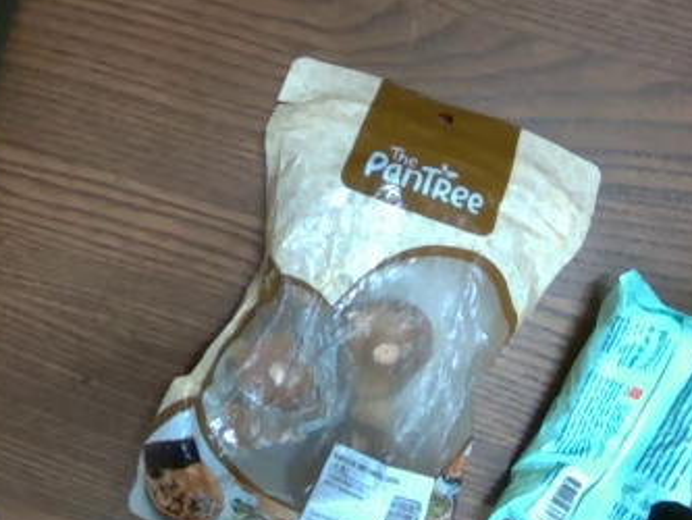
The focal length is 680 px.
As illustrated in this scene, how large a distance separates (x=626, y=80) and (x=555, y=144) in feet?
0.160

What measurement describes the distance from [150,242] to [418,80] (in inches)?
5.90

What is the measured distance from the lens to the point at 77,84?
32.3cm

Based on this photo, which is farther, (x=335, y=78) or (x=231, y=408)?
(x=335, y=78)

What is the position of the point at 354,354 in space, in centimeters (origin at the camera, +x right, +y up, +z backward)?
(0.3, -4.0, -28.4)

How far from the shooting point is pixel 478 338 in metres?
0.290

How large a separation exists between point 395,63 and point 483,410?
170 mm

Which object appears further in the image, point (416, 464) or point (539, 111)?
point (539, 111)

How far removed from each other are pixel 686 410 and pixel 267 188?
0.208 meters

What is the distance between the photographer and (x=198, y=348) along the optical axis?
31.2 centimetres

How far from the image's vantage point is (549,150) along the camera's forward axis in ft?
1.056

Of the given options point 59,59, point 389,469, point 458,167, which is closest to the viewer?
point 389,469

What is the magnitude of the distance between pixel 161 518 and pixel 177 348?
0.077 meters

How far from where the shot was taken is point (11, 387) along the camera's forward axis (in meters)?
0.307

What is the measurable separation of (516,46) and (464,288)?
0.417 ft

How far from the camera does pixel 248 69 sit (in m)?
0.328

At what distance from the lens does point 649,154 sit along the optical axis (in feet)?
1.088

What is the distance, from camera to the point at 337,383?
283 millimetres

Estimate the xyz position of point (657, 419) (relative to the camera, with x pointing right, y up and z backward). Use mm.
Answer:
(132, -68, -291)

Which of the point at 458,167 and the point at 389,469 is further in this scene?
the point at 458,167

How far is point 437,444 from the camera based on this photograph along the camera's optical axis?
0.282 meters

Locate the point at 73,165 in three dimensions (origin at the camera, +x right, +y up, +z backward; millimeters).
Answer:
(-131, 45, -319)

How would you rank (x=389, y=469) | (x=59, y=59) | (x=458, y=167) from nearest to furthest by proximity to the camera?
(x=389, y=469) → (x=458, y=167) → (x=59, y=59)
